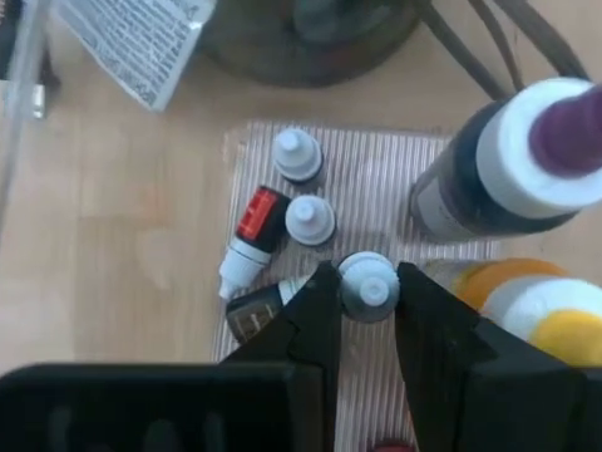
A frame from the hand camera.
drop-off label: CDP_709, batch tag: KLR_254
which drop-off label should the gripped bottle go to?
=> CDP_709
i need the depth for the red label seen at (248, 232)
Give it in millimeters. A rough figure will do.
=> 164
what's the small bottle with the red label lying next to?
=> It's lying next to small white-capped bottles.
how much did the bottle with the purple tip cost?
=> can't tell from the photo
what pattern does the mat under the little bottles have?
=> thin parallel stripes or ridges
